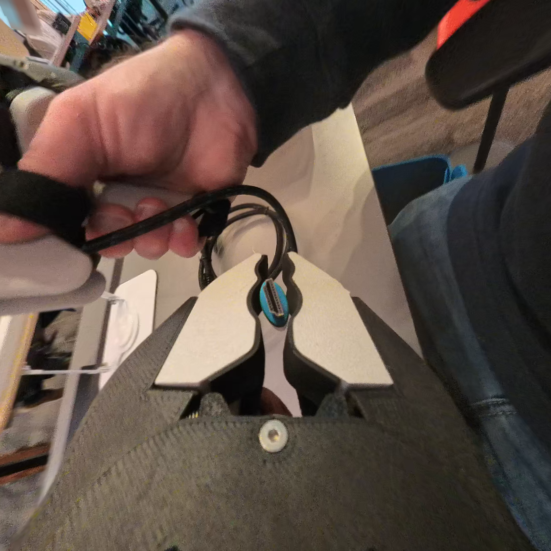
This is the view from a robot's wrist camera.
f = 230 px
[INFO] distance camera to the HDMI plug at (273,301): 11.2 centimetres
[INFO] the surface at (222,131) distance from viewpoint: 13.5 centimetres
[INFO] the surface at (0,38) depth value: 128.2 centimetres
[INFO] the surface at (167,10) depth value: 372.8 centimetres
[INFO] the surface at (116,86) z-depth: 10.5 centimetres
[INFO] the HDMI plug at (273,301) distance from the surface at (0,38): 233.5 centimetres
